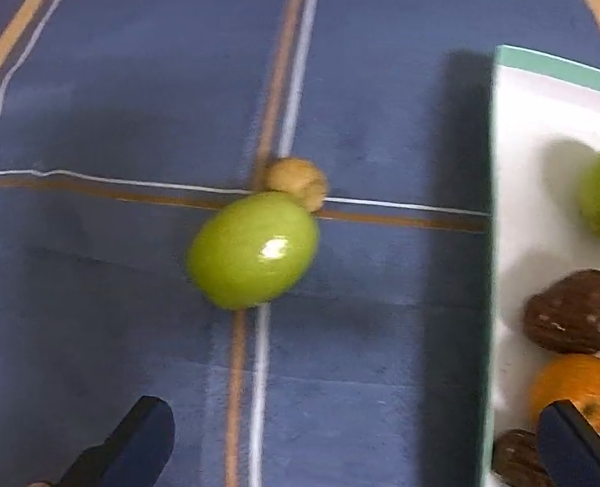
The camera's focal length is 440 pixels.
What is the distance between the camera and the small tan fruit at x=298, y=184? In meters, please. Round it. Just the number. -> 0.17
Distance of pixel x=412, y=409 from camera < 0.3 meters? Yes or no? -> yes
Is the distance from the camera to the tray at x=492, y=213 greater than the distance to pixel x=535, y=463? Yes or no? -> yes
